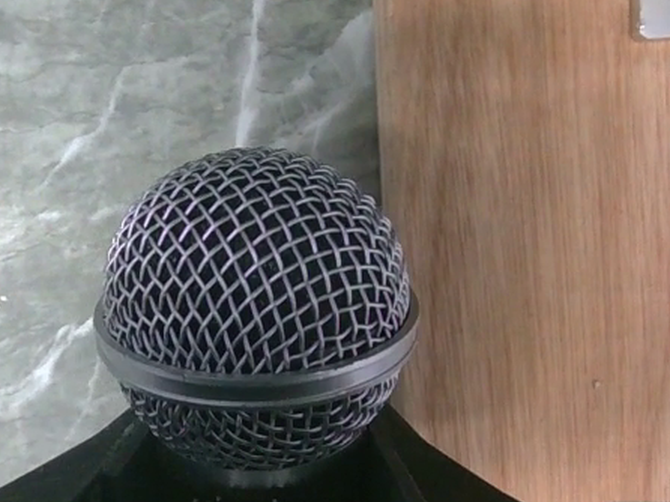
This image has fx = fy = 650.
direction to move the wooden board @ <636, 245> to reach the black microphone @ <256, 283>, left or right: left
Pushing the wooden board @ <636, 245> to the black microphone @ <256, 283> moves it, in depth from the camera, closer
